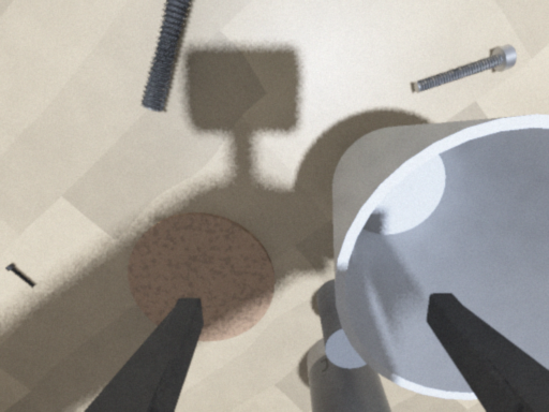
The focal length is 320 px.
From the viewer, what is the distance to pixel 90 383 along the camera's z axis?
0.241 meters

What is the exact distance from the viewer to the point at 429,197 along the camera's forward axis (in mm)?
182

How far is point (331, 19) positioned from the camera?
0.514 feet

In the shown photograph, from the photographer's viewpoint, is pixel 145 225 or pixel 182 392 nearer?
pixel 145 225

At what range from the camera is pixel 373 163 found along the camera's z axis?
106 millimetres

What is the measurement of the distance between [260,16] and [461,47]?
100mm

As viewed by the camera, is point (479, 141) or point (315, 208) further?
point (315, 208)

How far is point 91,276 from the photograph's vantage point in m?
0.209

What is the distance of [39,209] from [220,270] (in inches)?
4.47

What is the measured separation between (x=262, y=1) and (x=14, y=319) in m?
0.254

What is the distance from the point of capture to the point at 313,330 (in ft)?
0.724

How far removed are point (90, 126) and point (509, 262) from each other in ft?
0.696

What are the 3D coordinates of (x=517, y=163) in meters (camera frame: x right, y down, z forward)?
(0.091, -0.016, 0.122)

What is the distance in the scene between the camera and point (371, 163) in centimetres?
10.8

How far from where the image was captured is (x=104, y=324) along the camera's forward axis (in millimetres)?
222

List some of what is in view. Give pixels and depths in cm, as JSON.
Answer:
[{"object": "cylinder", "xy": [334, 329], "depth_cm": 16.8}, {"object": "bolt", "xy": [495, 61], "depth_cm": 15.4}, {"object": "cup", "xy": [442, 241], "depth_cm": 16.8}, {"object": "coaster", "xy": [204, 271], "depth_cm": 20.2}]

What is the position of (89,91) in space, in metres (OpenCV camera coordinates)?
(-0.097, -0.060, 0.170)
